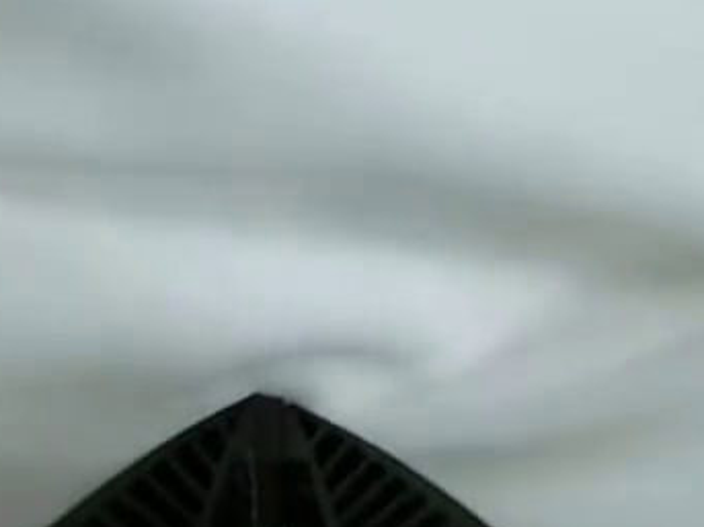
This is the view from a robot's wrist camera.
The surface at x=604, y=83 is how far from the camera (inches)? Approximately 5.0 in.
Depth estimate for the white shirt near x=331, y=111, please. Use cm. Approximately 12.6 cm.
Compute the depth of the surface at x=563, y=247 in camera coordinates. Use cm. Approximately 13.7 cm.
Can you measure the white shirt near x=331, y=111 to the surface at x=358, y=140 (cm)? Approximately 0.5 cm.
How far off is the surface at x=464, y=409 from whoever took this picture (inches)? Approximately 5.6 in.
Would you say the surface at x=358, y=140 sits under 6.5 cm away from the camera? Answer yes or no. No.
